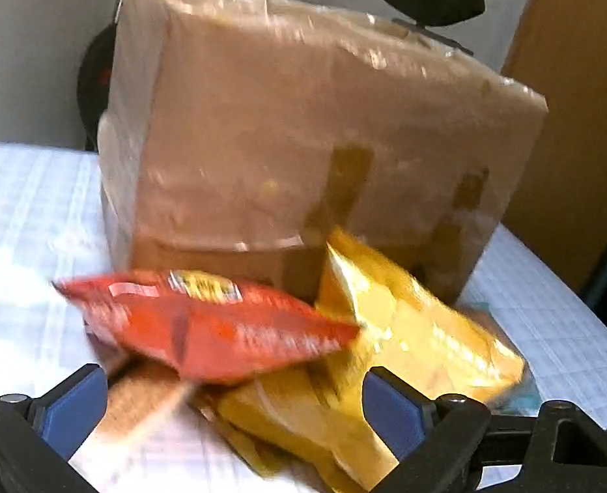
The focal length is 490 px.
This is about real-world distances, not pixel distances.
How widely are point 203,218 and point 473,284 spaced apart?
0.37m

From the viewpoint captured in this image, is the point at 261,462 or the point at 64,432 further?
the point at 261,462

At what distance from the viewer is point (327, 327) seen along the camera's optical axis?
215mm

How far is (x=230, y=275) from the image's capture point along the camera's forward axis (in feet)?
0.99

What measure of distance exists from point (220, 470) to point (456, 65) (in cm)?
27.5

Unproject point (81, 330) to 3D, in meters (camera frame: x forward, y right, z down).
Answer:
(0.300, -0.149, 0.057)

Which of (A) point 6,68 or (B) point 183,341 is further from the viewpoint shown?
(A) point 6,68

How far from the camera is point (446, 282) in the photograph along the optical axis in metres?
0.40

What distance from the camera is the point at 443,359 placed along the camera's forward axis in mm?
230

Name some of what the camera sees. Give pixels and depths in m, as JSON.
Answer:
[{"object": "tall cardboard box", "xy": [309, 130], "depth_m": 0.261}]

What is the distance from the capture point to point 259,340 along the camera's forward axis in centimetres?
21.4

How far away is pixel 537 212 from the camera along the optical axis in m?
0.80

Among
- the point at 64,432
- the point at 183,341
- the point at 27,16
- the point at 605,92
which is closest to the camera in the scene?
the point at 64,432

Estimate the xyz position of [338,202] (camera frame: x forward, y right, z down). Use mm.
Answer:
(298, 22, -27)

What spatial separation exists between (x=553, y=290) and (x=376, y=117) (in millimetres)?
457

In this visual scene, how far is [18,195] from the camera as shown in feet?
1.33

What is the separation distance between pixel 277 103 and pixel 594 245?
77.8 centimetres

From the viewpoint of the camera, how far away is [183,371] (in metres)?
0.23
